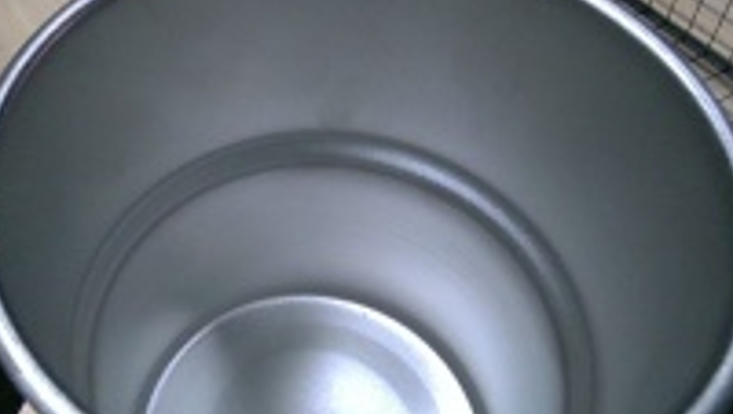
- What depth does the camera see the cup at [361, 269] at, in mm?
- 130 millimetres, roughly.
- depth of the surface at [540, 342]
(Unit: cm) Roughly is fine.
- About 11 centimetres from the camera.
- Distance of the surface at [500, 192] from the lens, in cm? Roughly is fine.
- About 11 centimetres from the camera.
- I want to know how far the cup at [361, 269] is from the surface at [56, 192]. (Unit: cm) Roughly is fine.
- Close to 6 centimetres.
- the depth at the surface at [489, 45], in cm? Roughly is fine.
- The depth is 10 centimetres.
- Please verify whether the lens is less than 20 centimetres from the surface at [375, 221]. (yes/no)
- Yes
